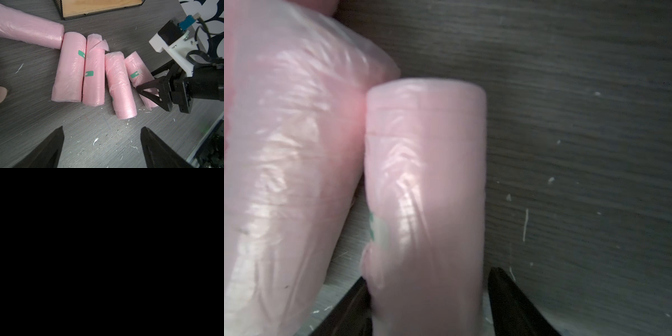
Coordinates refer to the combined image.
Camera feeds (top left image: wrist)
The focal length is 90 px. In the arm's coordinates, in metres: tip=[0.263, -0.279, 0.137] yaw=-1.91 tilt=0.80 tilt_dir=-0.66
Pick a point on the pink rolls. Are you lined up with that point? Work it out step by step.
Pink rolls: pixel (93, 72)
Going straight down, the gripper lands at: (83, 121)
Error right in the image ≈ 0.009 m
Error up in the image ≈ 0.089 m
Image right, in the arm's axes = (cos(yaw), sin(yaw)) = (cos(-1.91), sin(-1.91)) = (-0.333, -0.943)
Image up, in the arm's axes = (-sin(yaw), cos(yaw)) = (0.943, -0.333)
Move = error right · image right + error up · image up = 0.009 · (-0.333, -0.943) + 0.089 · (0.943, -0.333) = (0.081, -0.038) m
New position = tip + move = (0.263, -0.279) + (0.081, -0.038) = (0.344, -0.317) m
Length of the move = √(0.081² + (-0.038)²) = 0.089 m
Lined up (within 0.02 m)? 0.089 ≥ 0.02, so no
